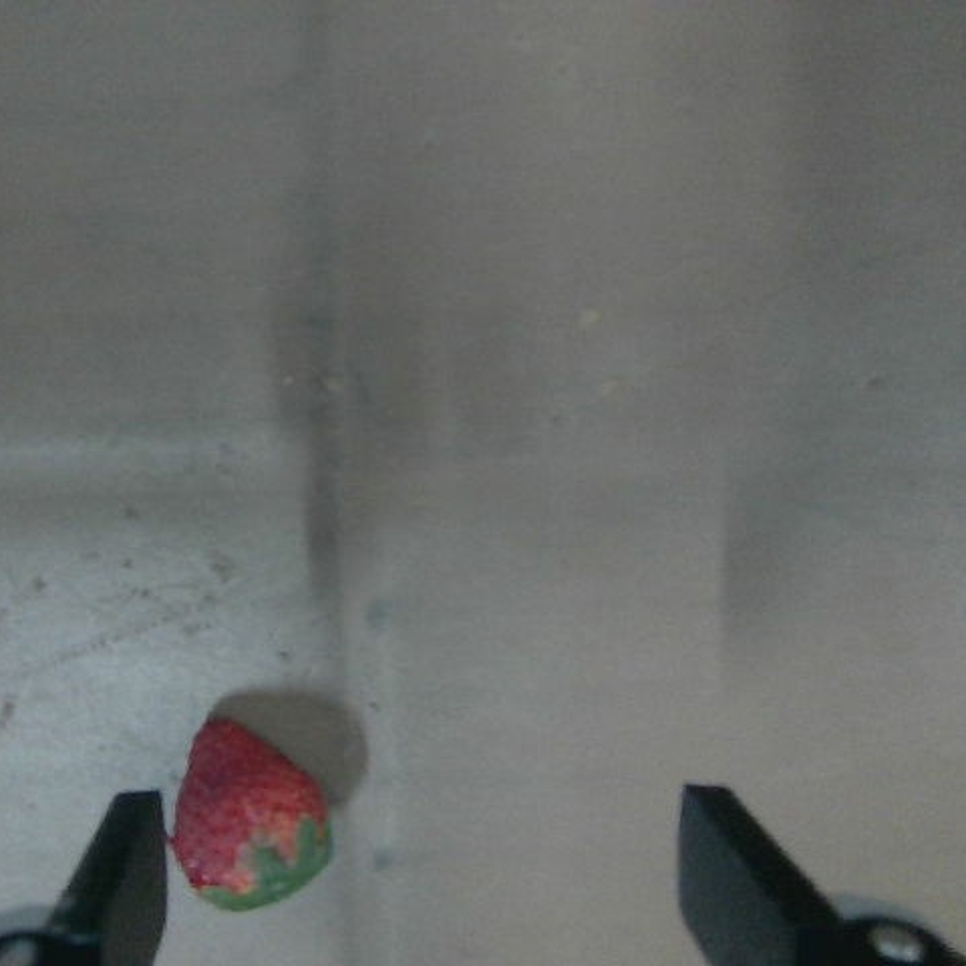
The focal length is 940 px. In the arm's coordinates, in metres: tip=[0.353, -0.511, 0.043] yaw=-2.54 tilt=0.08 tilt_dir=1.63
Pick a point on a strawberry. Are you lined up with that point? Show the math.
Strawberry: at (246, 818)
Spot straight below the gripper: (413, 725)
Error right in the picture ~ -0.034 m
Error up in the picture ~ -0.011 m
Picture right, in the arm's axes = (cos(yaw), sin(yaw)) = (cos(-2.54), sin(-2.54)) = (-0.824, -0.566)
Picture up, in the arm's axes = (-sin(yaw), cos(yaw)) = (0.566, -0.824)
Move = error right * picture right + error up * picture up = -0.034 * (-0.824, -0.566) + (-0.011) * (0.566, -0.824) = (0.022, 0.028) m
Goal = tip + move = (0.353, -0.511) + (0.022, 0.028) = (0.375, -0.483) m
Distance to move = sqrt(0.022**2 + 0.028**2) = 0.036 m
Lined up (within 0.02 m)? 0.036 >= 0.02, so no
